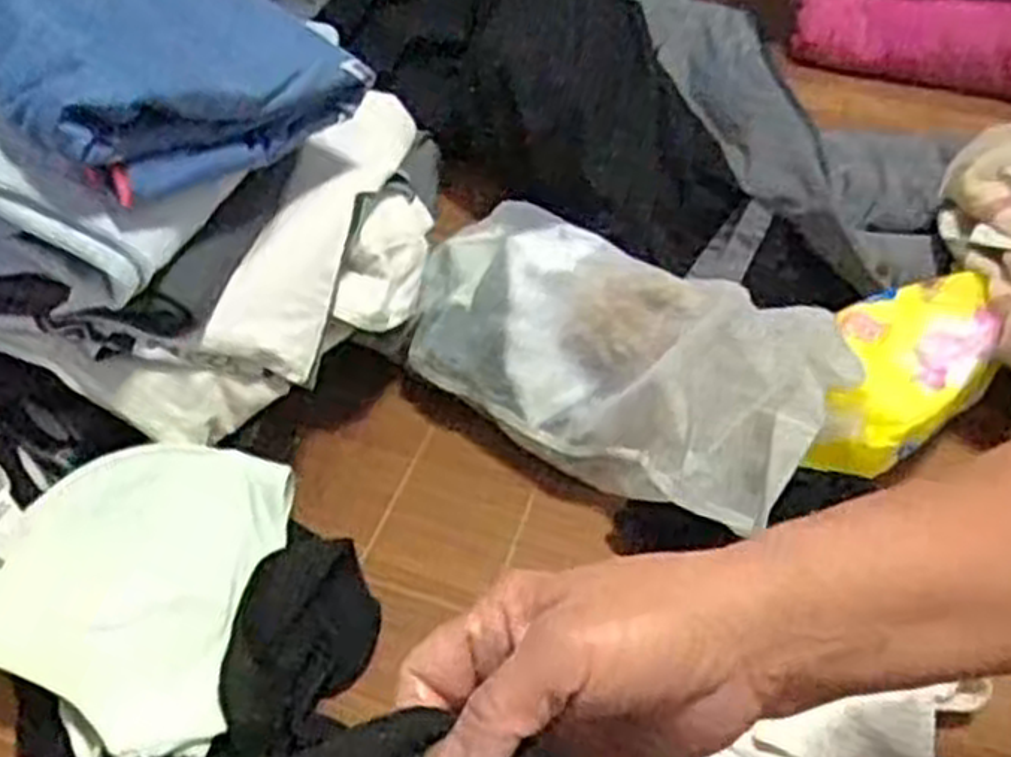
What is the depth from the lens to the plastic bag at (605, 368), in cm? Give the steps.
Edges: (421, 292), (819, 433)
Real size across the view ~ 26.0 cm
Apparent size = sqrt((819 - 421)**2 + (433 - 292)**2) = 422 px
Focal length ~ 1100 px
Depth = focal length * real size / apparent size = 1100 * 26.0 / 422 = 67.8 cm
